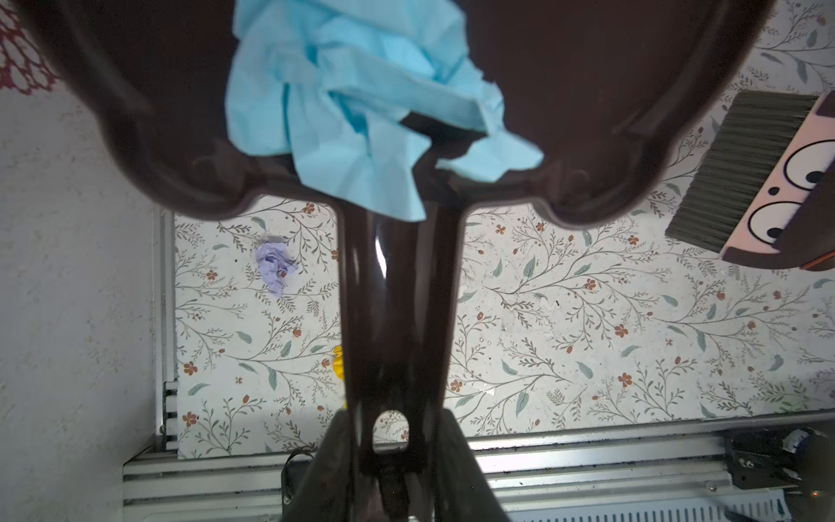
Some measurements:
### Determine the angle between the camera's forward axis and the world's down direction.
approx. 6°

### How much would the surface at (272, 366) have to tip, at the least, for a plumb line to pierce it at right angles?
approx. 0°

